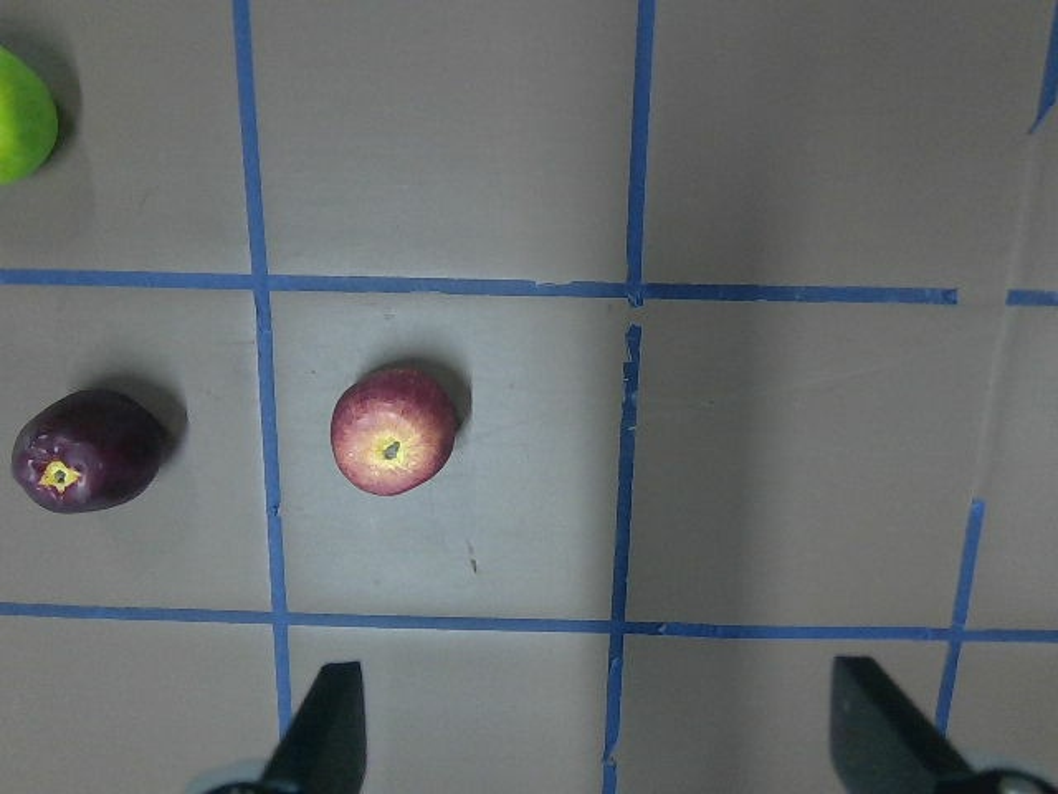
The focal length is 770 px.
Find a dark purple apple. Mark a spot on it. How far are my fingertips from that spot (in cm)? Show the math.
Where the fingertips would meet: at (593, 675), depth ≈ 16.0 cm
Dark purple apple: at (86, 452), depth ≈ 44.2 cm
Ahead = object depth - fingertip depth = 44.2 - 16.0 = 28.2 cm
Right of the fingertips ≈ -27.0 cm
Down from the fingertips ≈ -2.7 cm
Distance = √(ahead² + right² + down²) = √(28.2² + (-27.0)² + (-2.7)²) = 39.1 cm
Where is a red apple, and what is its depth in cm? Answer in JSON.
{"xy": [392, 452], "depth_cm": 45.3}
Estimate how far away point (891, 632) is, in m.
0.545
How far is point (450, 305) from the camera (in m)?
0.493
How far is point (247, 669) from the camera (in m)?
0.557
